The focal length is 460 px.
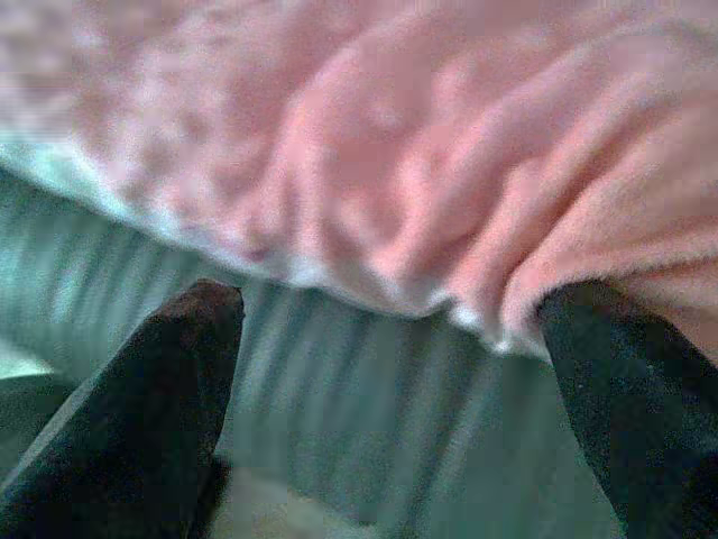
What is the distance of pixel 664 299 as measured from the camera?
87 mm

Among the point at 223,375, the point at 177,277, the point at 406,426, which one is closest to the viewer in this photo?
the point at 223,375

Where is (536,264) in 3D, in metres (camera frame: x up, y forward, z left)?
(0.000, 0.093, -0.036)

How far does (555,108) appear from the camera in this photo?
0.318 feet

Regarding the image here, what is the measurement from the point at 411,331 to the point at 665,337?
106 millimetres

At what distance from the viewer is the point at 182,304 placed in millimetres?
79

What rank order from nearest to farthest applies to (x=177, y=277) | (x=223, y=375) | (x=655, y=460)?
(x=655, y=460), (x=223, y=375), (x=177, y=277)

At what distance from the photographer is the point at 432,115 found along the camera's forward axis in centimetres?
11.1

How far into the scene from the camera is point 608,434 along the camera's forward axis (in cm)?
7.4

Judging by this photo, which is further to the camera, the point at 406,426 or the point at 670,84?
the point at 406,426

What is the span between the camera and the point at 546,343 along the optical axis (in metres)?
0.092

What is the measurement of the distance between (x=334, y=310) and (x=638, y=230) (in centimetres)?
11.3

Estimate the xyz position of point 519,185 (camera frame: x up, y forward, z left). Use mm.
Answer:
(17, 99, -35)

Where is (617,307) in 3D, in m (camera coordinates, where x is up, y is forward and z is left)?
(-0.007, 0.078, -0.045)

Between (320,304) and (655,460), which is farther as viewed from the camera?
(320,304)

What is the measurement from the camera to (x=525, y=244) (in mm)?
101

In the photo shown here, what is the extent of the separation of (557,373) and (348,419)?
10.1 cm

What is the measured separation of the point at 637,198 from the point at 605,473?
51mm

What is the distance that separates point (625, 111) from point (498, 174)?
0.089 feet

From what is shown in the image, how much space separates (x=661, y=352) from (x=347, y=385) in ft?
0.402

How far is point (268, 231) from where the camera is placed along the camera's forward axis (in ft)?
0.462

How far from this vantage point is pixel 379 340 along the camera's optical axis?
0.172m

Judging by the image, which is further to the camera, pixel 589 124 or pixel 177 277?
pixel 177 277
